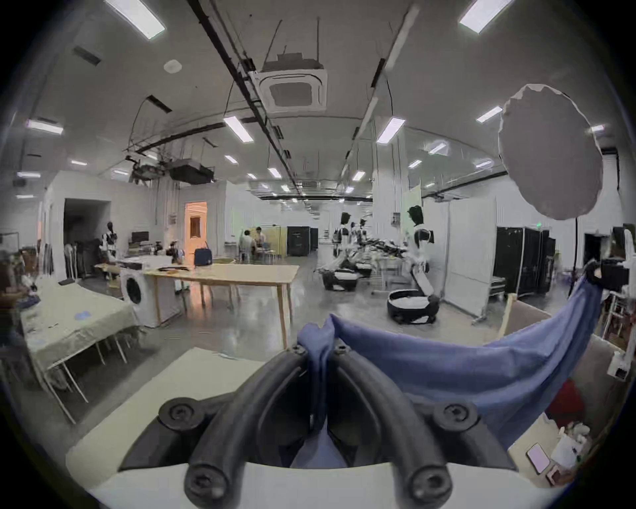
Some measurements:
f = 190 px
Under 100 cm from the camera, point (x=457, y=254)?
No
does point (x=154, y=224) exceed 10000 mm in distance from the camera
No
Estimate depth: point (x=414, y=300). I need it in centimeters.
221.2
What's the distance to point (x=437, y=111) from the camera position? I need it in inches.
148.4
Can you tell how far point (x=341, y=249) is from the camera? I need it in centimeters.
366.1
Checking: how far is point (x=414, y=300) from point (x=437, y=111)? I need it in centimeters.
560.0
